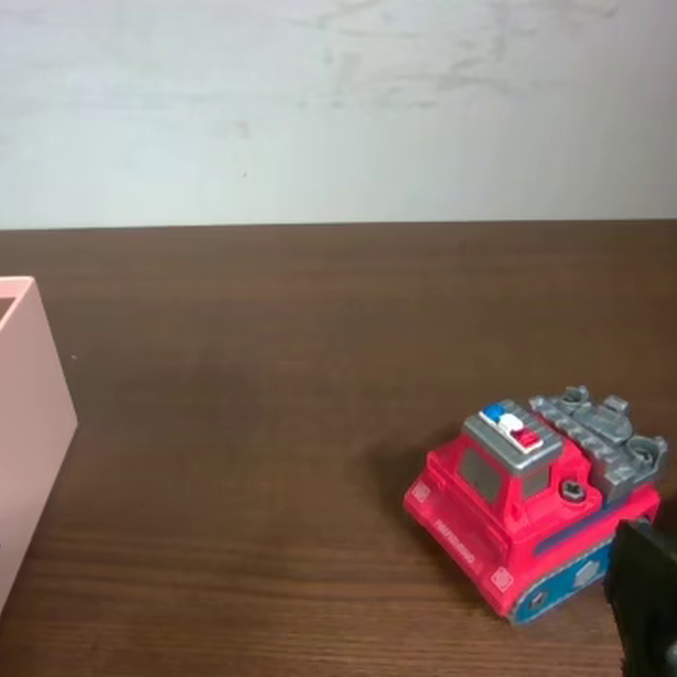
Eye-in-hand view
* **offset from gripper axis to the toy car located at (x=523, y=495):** 9.3 cm right, then 8.3 cm down
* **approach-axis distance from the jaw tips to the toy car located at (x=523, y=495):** 11.8 cm
